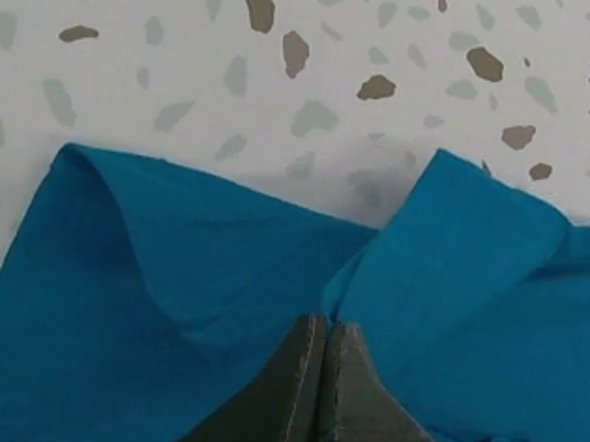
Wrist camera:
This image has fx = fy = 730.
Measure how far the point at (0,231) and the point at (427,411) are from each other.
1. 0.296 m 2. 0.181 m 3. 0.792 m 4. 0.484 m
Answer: 2
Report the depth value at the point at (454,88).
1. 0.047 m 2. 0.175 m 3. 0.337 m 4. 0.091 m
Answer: 3
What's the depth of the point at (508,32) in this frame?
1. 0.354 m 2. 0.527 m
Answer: 1
